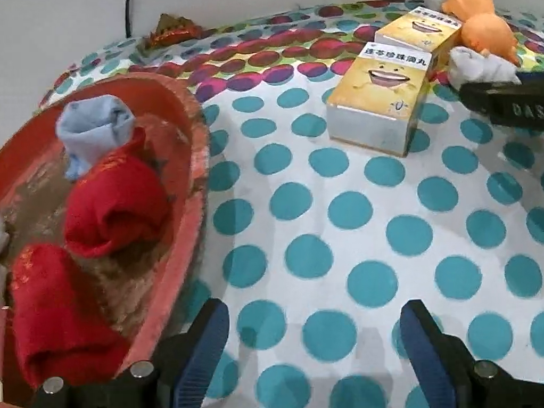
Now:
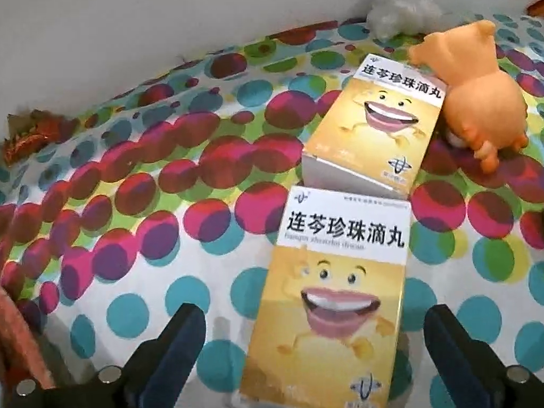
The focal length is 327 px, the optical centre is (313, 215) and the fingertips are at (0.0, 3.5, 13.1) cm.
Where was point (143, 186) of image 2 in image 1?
[270, 55]
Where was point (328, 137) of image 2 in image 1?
[389, 29]
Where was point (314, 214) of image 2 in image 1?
[379, 50]
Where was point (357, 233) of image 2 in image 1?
[401, 57]
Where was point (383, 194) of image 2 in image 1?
[416, 49]
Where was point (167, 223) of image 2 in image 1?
[285, 69]
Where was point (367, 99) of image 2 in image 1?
[414, 20]
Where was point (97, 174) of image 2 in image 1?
[234, 51]
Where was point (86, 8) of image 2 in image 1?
out of view
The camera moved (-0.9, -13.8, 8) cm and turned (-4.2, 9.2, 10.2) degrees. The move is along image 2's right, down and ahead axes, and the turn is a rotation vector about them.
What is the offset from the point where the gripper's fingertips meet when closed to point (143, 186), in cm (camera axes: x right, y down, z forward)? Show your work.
In image 1: (270, 55)
Lens distortion: too large to triangulate
Depth ≈ 17.5 cm
Right of the camera ≈ -10.0 cm
Down from the camera ≈ -1.7 cm
Offset = (right, down, depth) - fingertips = (-10.0, -1.7, 17.5) - (0.0, 3.5, 13.1) = (-10.0, -5.2, 4.4) cm
Between the fingers? no
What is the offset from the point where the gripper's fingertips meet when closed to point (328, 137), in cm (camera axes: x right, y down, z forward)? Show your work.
In image 1: (389, 29)
Lens distortion: too large to triangulate
Depth ≈ 14.3 cm
Right of the camera = (x - centre x) × depth / focal length = (328 - 313) × 14.3 / 327 = 0.7 cm
Down from the camera = (y - centre y) × depth / focal length = (137 - 215) × 14.3 / 327 = -3.4 cm
Offset = (right, down, depth) - fingertips = (0.7, -3.4, 14.3) - (0.0, 3.5, 13.1) = (0.7, -6.9, 1.2) cm
Between the fingers? no
